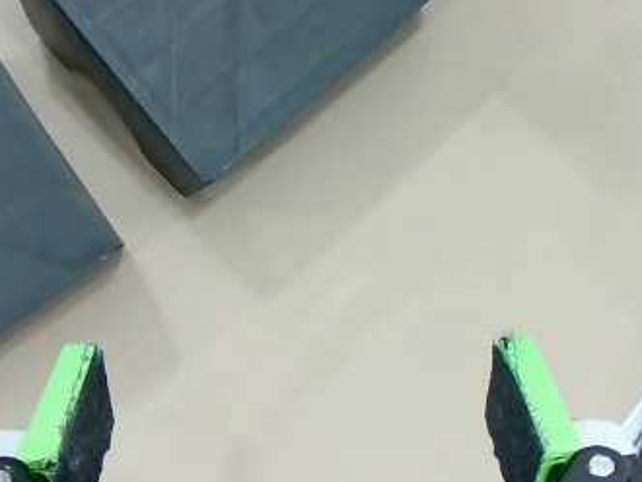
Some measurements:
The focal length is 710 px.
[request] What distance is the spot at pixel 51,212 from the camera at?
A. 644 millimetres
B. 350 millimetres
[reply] B
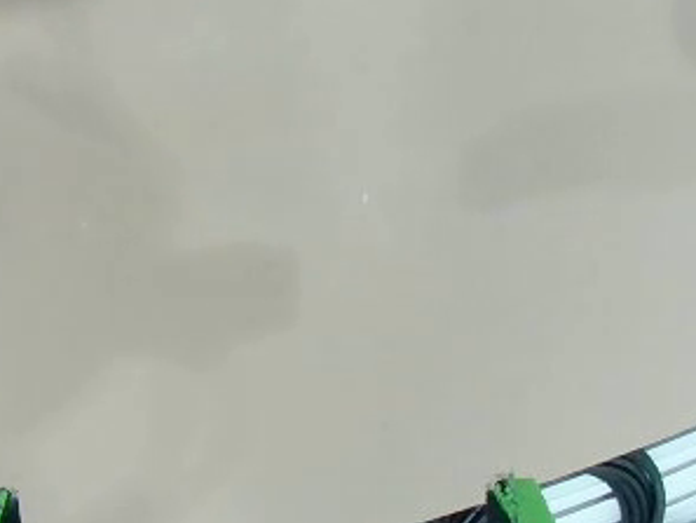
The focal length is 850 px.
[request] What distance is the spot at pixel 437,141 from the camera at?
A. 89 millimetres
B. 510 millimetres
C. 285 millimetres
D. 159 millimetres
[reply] C
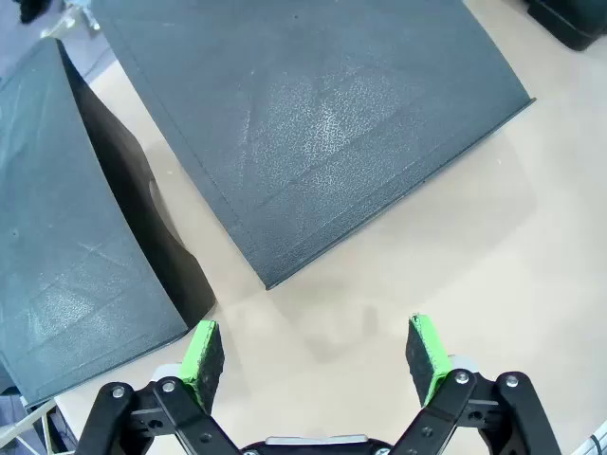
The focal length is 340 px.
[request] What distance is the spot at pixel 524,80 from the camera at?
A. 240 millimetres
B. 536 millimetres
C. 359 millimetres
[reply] A
